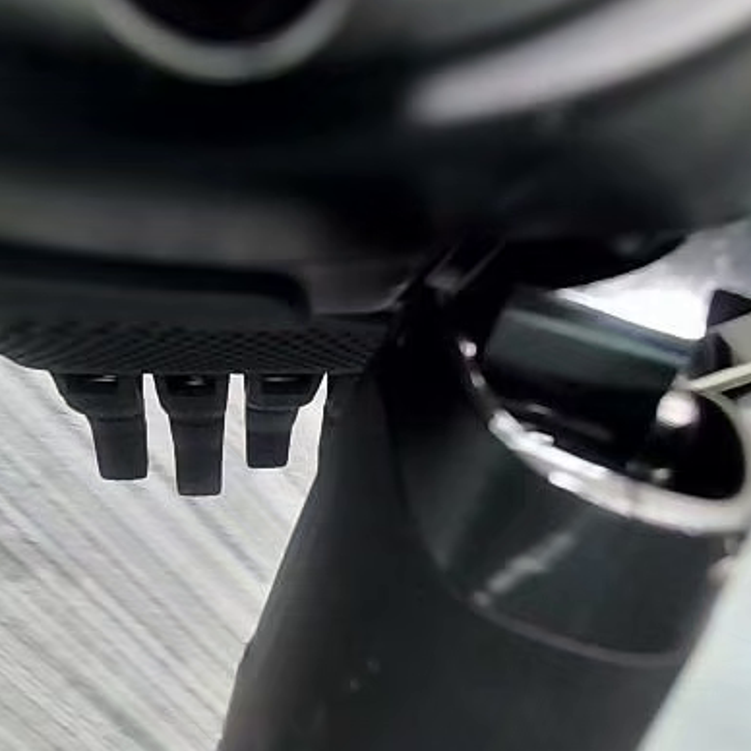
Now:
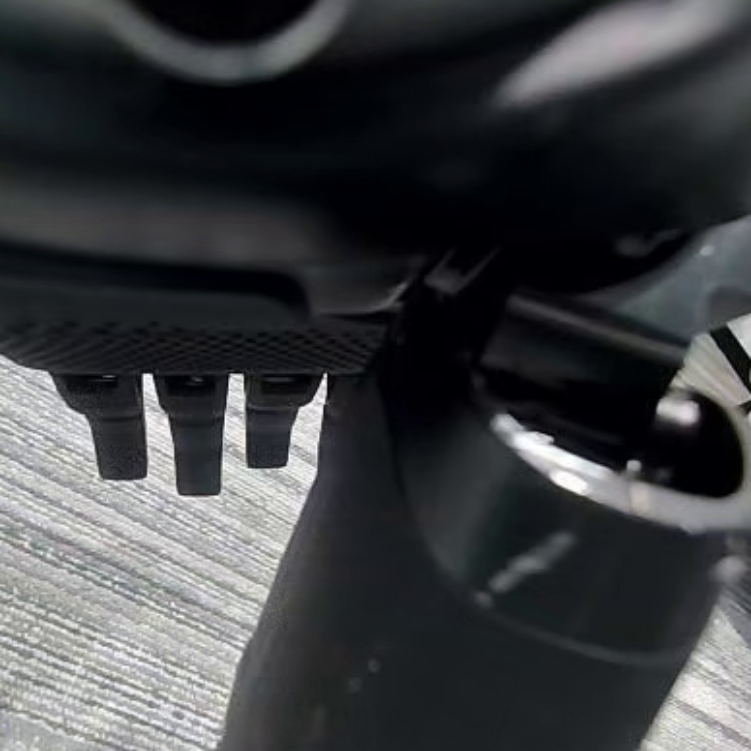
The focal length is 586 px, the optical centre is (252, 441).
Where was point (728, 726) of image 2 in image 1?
hidden
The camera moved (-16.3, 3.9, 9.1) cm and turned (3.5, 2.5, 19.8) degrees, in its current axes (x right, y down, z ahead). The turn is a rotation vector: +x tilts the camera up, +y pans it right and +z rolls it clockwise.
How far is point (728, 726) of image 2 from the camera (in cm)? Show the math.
Match in image 1: hidden, so can't triangulate
Depth ≈ 41.0 cm
